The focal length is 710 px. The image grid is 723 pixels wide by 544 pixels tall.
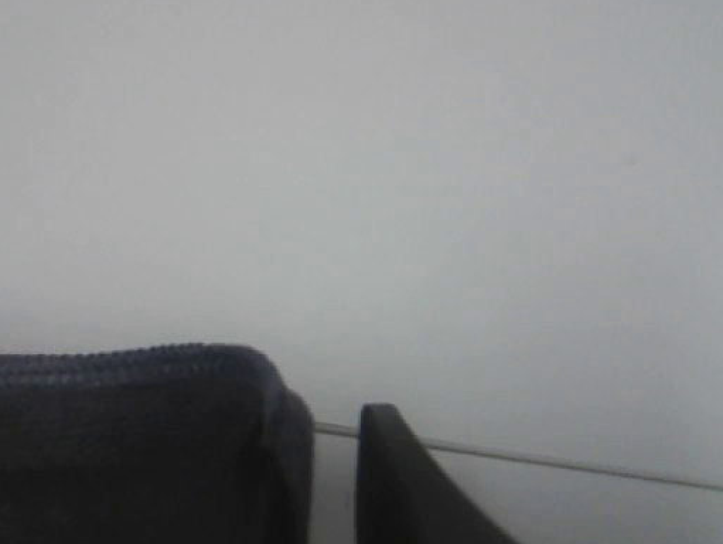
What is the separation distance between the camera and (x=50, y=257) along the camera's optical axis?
8.69 inches

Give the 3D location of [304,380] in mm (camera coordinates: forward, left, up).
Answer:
(200, 16, -31)

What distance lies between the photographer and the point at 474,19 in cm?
31.1

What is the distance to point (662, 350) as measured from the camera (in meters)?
0.213

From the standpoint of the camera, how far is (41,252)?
22.2 cm

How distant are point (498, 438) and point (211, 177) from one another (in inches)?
5.10

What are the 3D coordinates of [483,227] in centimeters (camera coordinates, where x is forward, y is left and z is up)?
(23.9, -4.0, 1.5)

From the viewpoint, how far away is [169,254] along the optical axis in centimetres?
22.4

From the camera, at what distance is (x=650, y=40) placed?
307 millimetres

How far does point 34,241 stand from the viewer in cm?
22.4

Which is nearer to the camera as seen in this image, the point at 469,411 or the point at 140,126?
the point at 469,411

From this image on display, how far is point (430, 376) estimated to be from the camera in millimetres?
203

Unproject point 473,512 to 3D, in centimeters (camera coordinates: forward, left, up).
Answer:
(8.4, -1.3, -2.8)

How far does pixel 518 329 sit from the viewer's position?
21.5 centimetres

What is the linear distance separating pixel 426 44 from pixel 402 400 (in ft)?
0.541

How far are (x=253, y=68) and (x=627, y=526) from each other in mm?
208

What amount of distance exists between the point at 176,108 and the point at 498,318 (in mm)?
144

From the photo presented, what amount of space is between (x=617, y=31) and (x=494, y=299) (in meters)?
0.157

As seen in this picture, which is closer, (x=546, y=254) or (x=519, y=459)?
(x=519, y=459)

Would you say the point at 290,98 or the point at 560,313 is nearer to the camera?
the point at 560,313
